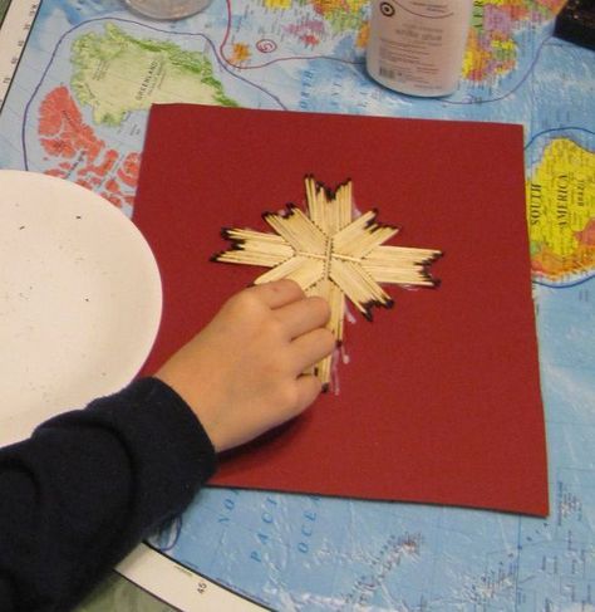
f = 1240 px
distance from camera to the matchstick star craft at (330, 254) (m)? The matchstick star craft at (330, 254) sits about 0.694m away.
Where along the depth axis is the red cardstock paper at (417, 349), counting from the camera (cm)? It's about 66.3cm away.
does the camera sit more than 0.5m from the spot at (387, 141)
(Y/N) Y
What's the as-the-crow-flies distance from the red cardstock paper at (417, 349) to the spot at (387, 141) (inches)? Looks like 5.5in.
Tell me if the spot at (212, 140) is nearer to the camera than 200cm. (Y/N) Y
